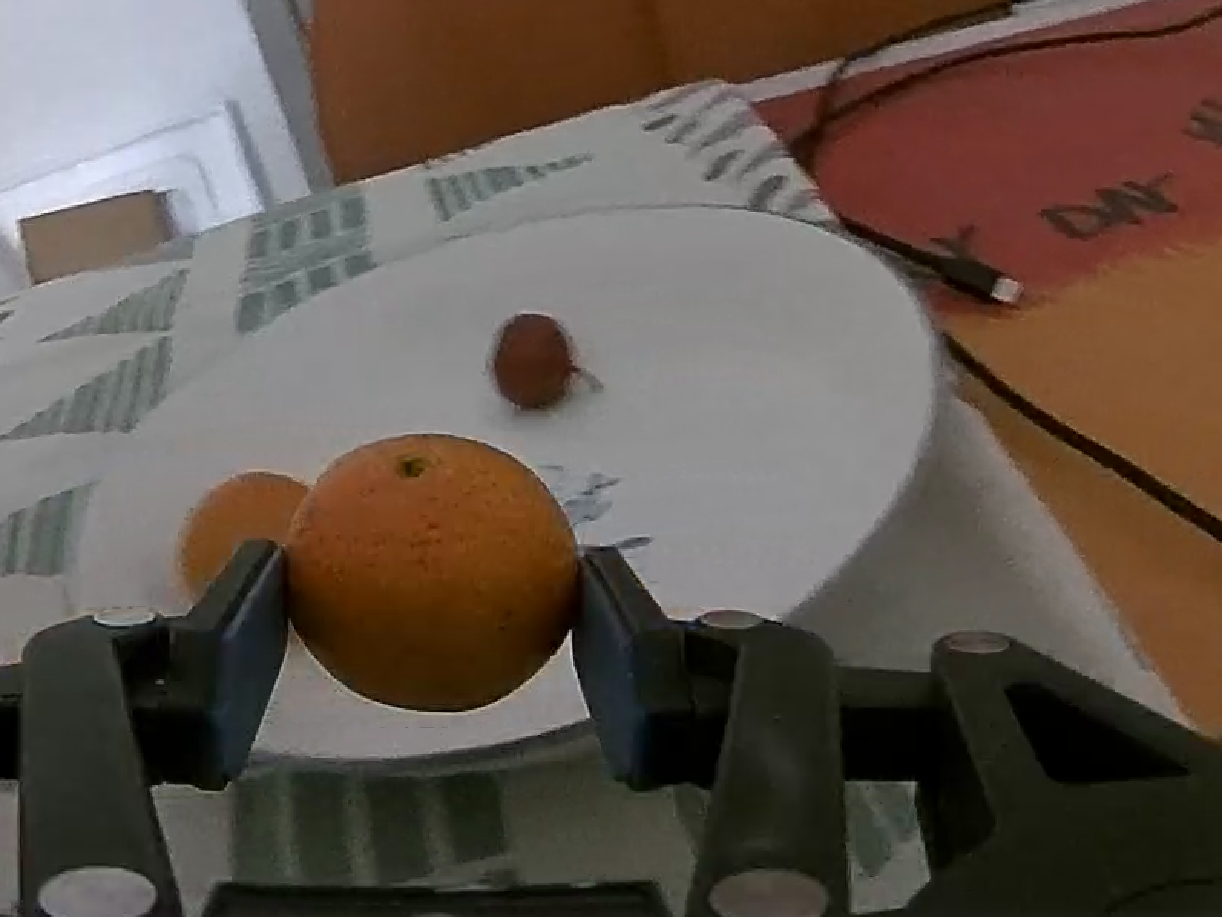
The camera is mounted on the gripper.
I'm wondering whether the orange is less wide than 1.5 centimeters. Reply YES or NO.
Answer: NO.
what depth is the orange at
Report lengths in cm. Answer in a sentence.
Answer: It's 12.1 centimeters away.
